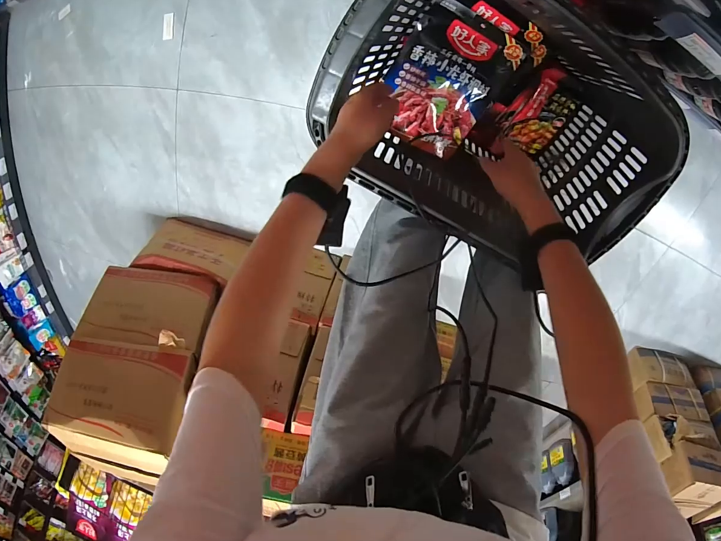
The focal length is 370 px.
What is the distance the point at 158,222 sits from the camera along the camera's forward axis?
1.201 meters

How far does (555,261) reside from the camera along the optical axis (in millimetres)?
335

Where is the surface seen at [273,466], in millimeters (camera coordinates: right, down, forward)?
(-202, 409, 708)

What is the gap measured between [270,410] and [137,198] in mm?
906

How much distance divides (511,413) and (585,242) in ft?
1.040

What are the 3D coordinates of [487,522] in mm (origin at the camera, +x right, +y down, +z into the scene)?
(116, 251, 293)

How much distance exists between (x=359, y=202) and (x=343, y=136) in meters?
0.738

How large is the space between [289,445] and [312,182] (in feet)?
2.005

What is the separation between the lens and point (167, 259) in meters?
1.068

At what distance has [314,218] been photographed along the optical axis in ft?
1.148

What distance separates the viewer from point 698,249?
34.19 inches

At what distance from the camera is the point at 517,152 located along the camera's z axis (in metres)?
0.429

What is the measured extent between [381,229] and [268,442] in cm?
52.1

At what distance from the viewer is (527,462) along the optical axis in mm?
403

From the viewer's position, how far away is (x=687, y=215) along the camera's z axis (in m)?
0.838

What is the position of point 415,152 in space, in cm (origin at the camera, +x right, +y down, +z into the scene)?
(9.1, -20.9, 63.2)

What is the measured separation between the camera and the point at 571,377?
277 millimetres
